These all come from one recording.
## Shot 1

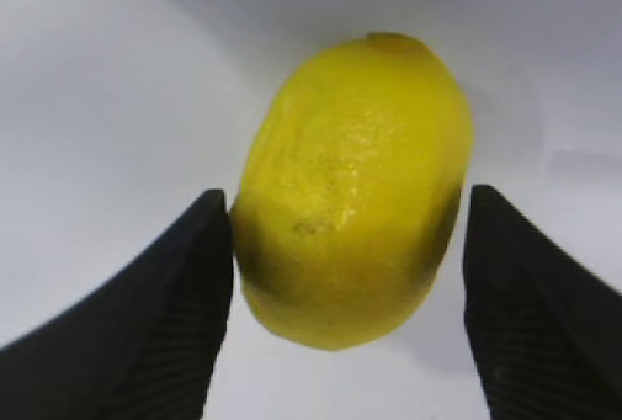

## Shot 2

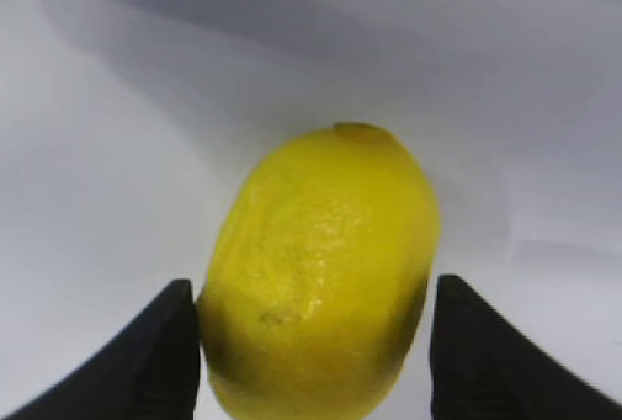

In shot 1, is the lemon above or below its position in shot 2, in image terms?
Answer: above
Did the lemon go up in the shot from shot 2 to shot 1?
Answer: yes
